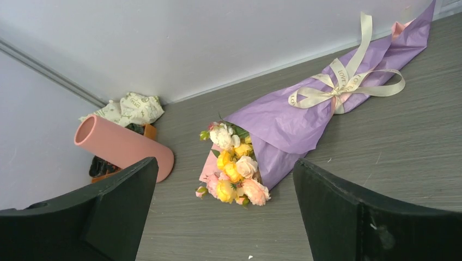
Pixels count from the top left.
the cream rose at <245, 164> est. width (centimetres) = 4.2
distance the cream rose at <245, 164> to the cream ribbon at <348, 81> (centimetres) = 28.5
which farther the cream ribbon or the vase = vase
